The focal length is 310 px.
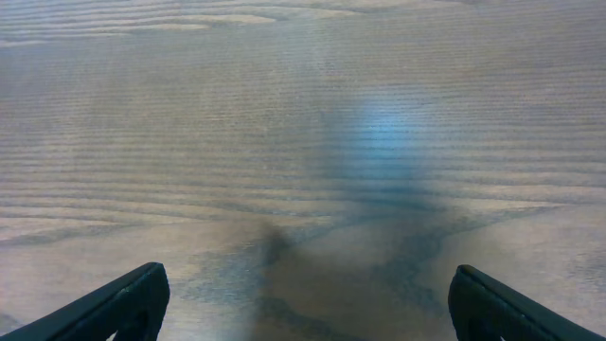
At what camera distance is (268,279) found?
0.572ft

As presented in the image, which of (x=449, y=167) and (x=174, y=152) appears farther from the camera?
(x=174, y=152)

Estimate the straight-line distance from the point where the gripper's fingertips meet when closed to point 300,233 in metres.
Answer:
0.089

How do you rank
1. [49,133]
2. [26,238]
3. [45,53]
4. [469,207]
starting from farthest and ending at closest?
[45,53] > [49,133] > [26,238] > [469,207]

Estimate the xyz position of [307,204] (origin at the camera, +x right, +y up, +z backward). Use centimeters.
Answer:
(0.1, -2.1, -19.2)

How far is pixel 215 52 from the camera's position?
0.262 metres

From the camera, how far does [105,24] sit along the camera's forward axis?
29.6 centimetres

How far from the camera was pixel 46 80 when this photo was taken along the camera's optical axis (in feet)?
0.880

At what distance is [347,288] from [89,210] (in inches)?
6.97

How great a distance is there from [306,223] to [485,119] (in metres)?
0.139

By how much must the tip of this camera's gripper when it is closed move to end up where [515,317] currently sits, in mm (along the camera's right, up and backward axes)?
(47, 2, 29)

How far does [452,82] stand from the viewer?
222 millimetres

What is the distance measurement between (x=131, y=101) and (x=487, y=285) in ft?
0.872

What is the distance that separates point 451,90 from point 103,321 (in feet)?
0.759

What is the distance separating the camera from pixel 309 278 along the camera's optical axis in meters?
0.173

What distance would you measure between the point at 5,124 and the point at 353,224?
0.291 meters

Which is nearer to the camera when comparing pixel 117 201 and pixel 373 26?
pixel 117 201

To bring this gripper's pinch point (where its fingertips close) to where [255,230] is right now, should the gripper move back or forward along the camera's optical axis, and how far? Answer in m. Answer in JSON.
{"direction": "forward", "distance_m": 0.093}

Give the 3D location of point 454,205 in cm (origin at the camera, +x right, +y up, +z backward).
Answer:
(8.8, -2.0, -18.2)

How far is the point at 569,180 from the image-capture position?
18.2 centimetres

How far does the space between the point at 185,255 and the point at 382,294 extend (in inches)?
4.60

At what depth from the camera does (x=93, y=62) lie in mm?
273

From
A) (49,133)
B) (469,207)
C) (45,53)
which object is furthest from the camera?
(45,53)

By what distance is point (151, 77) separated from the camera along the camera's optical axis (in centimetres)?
25.6

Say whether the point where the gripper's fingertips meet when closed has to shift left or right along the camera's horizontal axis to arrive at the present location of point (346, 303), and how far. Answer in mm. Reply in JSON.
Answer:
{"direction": "right", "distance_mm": 23}

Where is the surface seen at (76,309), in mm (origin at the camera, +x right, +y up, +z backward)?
(-48, -29, -64)

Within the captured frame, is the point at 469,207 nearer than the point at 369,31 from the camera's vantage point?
Yes
